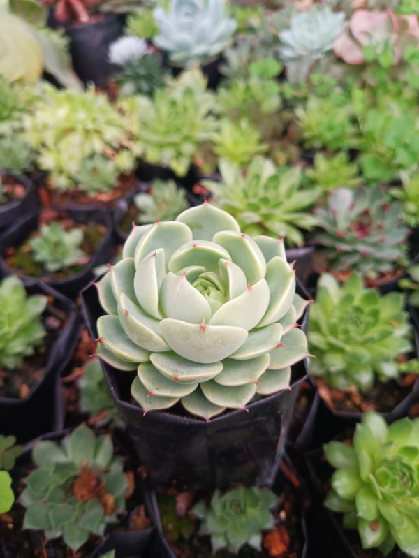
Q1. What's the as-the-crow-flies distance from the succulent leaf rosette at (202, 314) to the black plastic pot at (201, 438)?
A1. 5.5 cm

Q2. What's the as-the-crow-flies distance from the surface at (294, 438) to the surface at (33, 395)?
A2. 15.0 cm

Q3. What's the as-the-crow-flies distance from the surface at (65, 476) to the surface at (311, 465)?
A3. 12.8 cm

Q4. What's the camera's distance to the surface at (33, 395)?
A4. 34.5 cm

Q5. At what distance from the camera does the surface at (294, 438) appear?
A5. 33.6 cm

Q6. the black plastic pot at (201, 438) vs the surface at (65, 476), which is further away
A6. the surface at (65, 476)

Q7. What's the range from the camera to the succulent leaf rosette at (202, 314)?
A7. 22.9 cm

